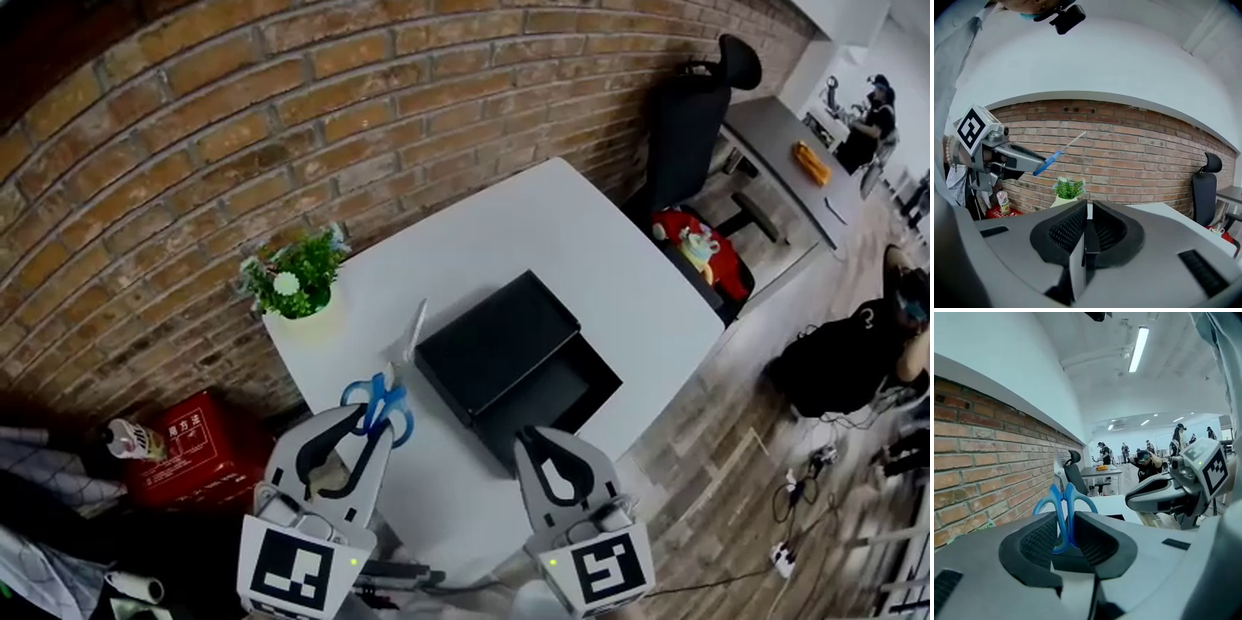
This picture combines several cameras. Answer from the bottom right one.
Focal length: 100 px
Q: distance camera point (1124, 392)
Options: 1.27 metres | 6.10 metres | 2.78 metres
A: 2.78 metres
Q: Point (1044, 473) or point (1096, 422), which one's closer?
Options: point (1096, 422) | point (1044, 473)
A: point (1044, 473)
Q: What is the Euclidean distance between point (1067, 389) and point (1096, 422)?
Options: 1.12 metres | 2.45 metres | 1.65 metres
A: 1.65 metres
Q: What's the depth of point (1054, 426) in this frame?
Options: 3.12 metres | 1.73 metres | 5.64 metres | 0.96 metres
A: 0.96 metres
Q: how far away is point (1067, 389) from the camera in this shot
Options: 1.12 metres | 1.62 metres
A: 1.62 metres
Q: Which is farther from the spot the photo was taken from, point (1141, 419) or point (1108, 396)?
Options: point (1141, 419) | point (1108, 396)
A: point (1141, 419)
Q: Determine the distance from point (1108, 396) to point (1124, 392).
Options: 0.50 metres | 0.31 metres
A: 0.50 metres
Q: Not the pixel distance, the real one: how far is point (1044, 473) from point (1054, 426)?
Options: 1.60 metres | 0.28 metres | 0.50 metres | 0.90 metres
A: 0.50 metres
